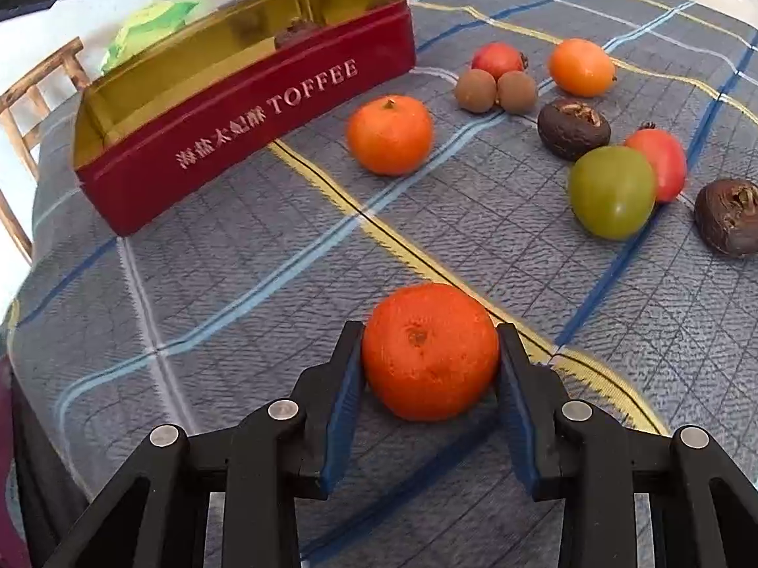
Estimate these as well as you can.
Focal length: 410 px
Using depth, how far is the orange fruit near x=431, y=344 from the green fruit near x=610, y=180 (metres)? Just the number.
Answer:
0.09
